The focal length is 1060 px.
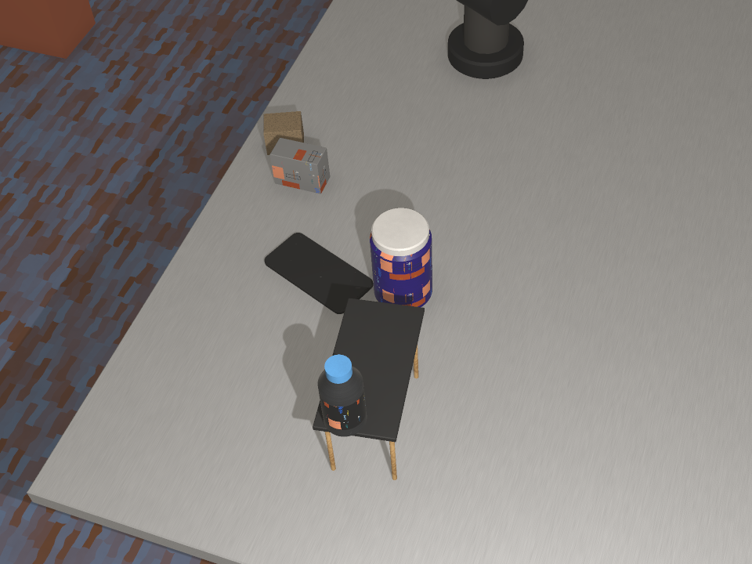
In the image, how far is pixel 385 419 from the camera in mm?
1244

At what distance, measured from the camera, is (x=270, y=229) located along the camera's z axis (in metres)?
1.62

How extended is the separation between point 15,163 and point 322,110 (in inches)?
49.20

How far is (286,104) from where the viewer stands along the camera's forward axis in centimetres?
180.2

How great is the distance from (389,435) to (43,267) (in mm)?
1503

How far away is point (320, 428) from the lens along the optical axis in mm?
1242

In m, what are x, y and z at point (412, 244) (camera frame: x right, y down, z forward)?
(0.048, -0.050, 1.406)

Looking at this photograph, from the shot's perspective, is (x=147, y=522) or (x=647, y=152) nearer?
(x=147, y=522)

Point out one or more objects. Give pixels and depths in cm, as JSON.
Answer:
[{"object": "box", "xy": [282, 128], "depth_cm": 169.3}]

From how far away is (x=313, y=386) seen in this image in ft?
4.71

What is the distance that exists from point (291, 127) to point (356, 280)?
0.31 metres

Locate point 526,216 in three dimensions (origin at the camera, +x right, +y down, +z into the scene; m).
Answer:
(0.229, -0.100, 1.612)

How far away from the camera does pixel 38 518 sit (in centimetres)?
207.4

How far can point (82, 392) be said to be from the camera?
2257 mm

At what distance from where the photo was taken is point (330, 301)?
1517mm

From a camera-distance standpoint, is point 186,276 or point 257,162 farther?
point 257,162

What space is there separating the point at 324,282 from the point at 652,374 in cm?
47.8

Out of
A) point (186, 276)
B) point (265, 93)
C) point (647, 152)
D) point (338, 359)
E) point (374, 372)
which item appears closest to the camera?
point (338, 359)
